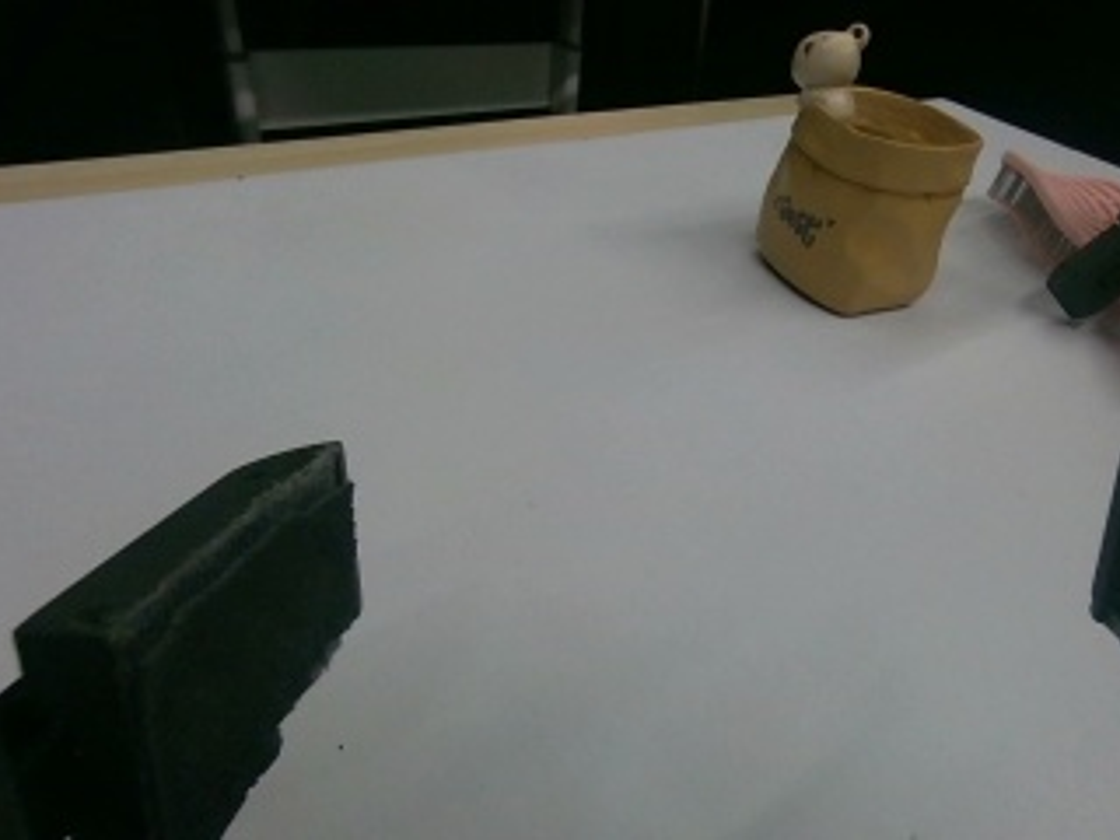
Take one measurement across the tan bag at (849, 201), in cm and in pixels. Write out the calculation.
Physical size ≈ 10.3 cm
Endpoints: (812, 301), (892, 91)
Size in the image = √((892 − 812)² + (301 − 91)²) = 225 px
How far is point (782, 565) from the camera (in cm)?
21.8
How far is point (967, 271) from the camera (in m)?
0.396
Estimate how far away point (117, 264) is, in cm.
28.8
